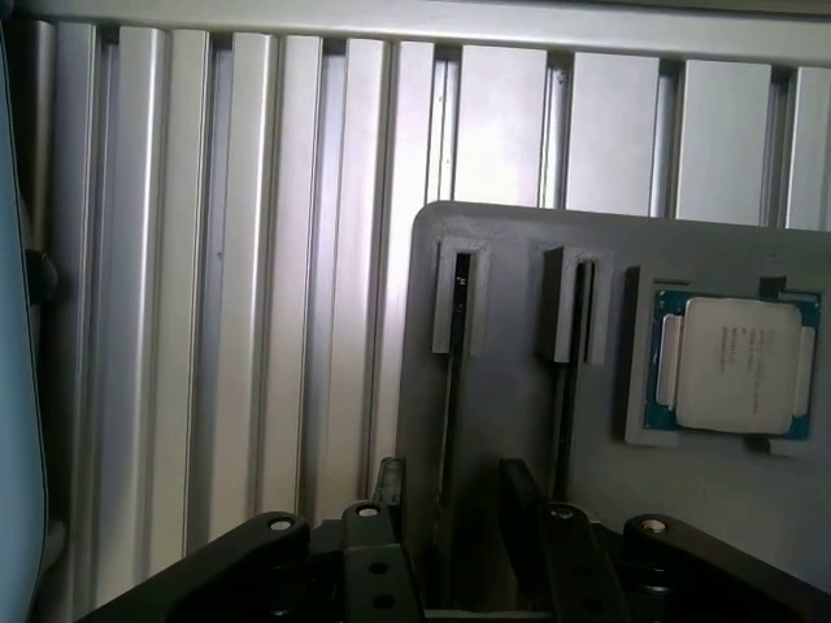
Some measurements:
Q1. I need the width of the square processor chip. Give it in cm. A rough figure will do.
A1. Around 5 centimetres

Q2. Report the depth value at the square processor chip. Give it in cm. A rough figure will do.
A2. Around 16 centimetres

